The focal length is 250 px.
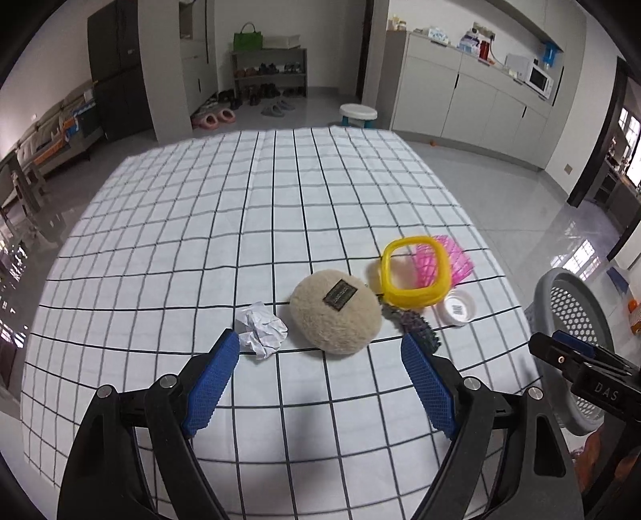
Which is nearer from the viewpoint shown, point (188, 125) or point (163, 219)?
point (163, 219)

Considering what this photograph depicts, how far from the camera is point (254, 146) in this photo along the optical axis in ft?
1.386

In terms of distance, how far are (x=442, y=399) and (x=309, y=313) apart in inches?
4.99

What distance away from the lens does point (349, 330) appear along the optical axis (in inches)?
6.97

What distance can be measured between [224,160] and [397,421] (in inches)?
17.85

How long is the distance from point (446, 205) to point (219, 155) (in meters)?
0.406

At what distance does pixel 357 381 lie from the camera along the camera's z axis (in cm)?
18.4

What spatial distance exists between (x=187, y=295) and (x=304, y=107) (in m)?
2.299

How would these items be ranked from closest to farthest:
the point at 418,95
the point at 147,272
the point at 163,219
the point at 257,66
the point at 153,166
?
the point at 147,272, the point at 163,219, the point at 153,166, the point at 418,95, the point at 257,66

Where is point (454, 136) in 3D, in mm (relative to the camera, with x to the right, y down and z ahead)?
(1030, -1013, 1492)

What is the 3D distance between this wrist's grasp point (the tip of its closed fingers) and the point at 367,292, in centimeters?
7.5

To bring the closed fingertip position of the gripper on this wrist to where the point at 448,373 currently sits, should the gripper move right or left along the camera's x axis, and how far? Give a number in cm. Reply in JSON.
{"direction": "right", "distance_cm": 4.7}

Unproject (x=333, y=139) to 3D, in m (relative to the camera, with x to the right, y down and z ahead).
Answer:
(0.026, -0.263, 0.454)

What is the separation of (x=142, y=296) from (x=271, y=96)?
2.746 meters

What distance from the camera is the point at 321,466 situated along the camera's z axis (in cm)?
13.9

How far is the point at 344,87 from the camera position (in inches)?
92.95

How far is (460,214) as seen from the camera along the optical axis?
0.328 meters

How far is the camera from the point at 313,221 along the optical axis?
0.967 ft

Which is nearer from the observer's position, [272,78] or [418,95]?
[418,95]

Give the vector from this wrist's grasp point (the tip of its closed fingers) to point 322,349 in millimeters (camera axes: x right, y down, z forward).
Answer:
(2, 29, 56)

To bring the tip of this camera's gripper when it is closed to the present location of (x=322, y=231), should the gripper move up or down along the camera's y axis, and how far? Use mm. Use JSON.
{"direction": "up", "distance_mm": 77}

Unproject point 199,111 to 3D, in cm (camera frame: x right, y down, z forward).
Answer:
(-109.4, -141.7, 169.1)

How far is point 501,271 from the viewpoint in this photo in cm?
26.3

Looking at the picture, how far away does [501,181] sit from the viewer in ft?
4.530

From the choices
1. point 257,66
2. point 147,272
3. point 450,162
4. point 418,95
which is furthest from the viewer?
point 257,66

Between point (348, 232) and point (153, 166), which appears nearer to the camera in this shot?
point (348, 232)

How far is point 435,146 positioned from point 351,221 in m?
1.755
